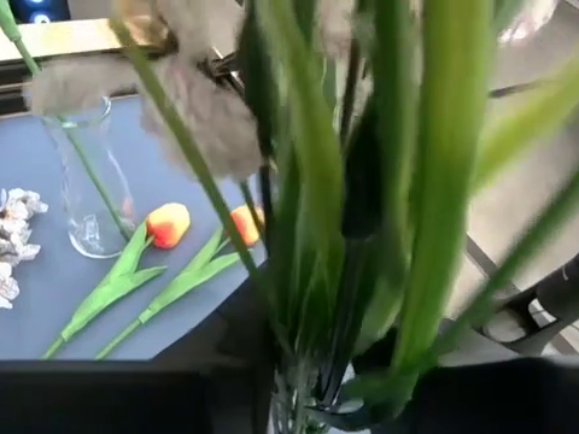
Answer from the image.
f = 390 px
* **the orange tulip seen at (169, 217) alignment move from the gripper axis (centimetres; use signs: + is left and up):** [11, -7]
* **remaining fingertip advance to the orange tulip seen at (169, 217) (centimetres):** 23
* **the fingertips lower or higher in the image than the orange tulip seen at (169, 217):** lower
